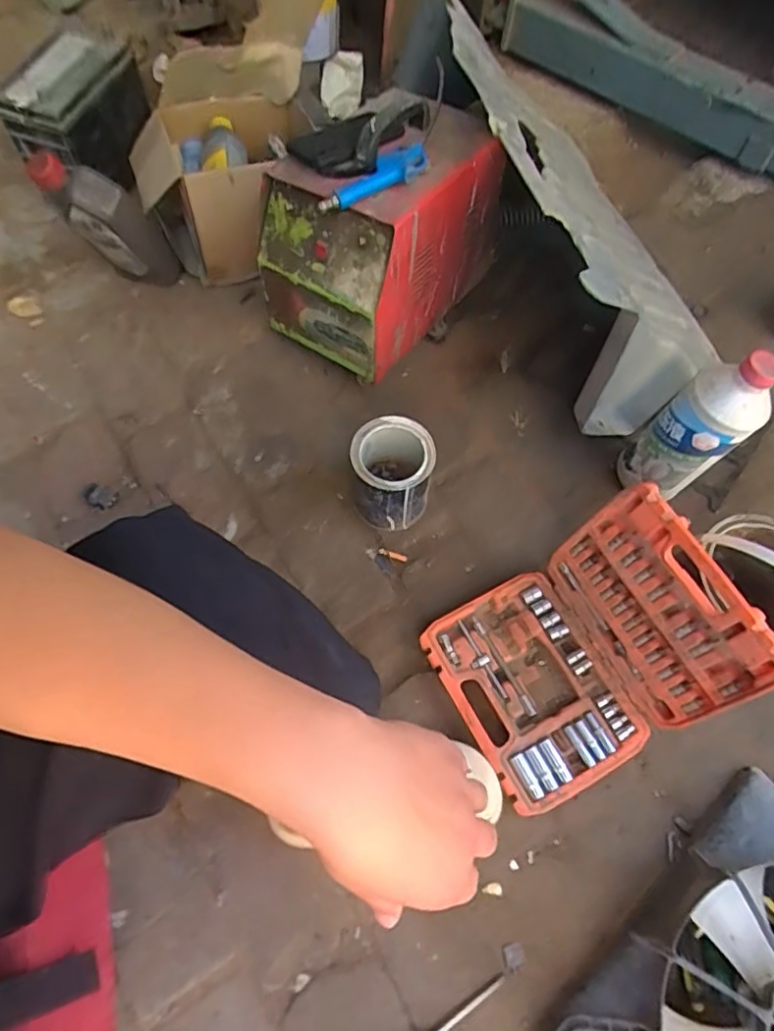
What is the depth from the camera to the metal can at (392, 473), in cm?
81.8
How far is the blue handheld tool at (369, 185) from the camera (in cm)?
76.2
